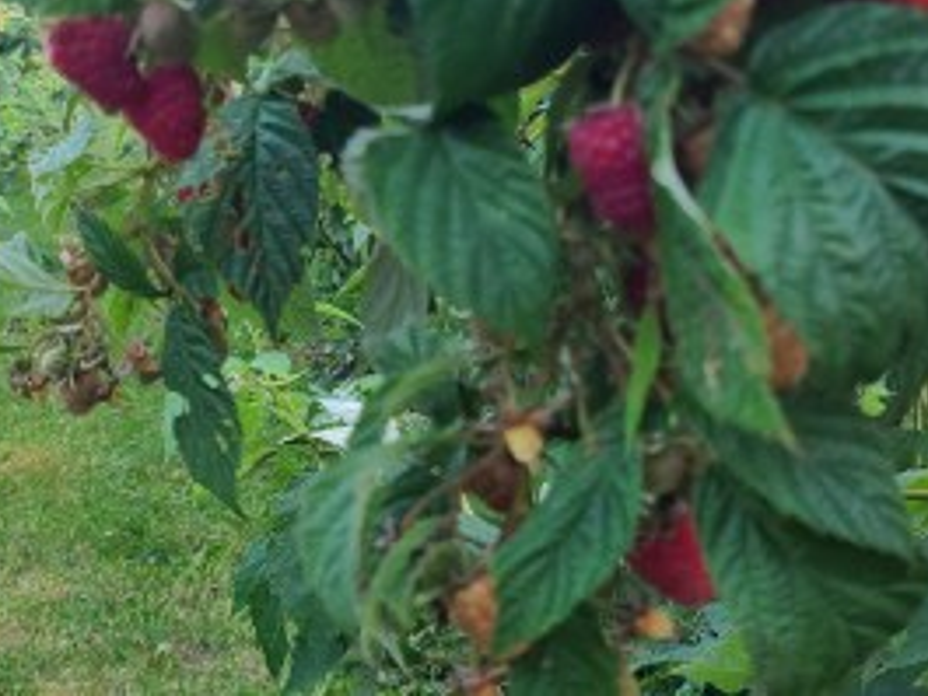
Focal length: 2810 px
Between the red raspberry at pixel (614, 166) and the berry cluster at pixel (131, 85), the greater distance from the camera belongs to the berry cluster.
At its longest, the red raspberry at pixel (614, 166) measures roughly 2.3 centimetres.
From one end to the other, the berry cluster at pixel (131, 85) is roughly 3.9 centimetres.
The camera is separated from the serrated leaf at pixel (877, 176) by 47.8 centimetres.
